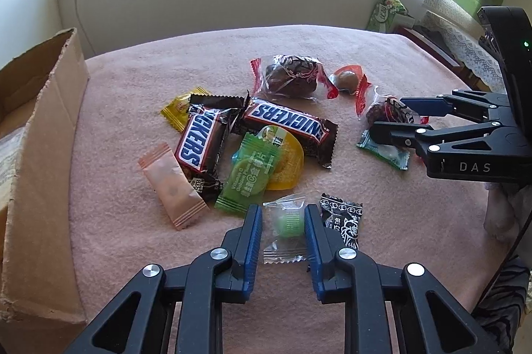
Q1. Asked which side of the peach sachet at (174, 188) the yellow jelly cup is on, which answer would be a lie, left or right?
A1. left

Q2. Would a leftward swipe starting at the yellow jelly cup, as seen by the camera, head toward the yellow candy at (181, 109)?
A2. yes

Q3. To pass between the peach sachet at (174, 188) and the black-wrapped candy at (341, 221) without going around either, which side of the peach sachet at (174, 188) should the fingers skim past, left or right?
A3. right

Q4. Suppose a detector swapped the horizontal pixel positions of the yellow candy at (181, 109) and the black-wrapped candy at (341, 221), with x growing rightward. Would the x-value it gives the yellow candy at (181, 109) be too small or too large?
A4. too large

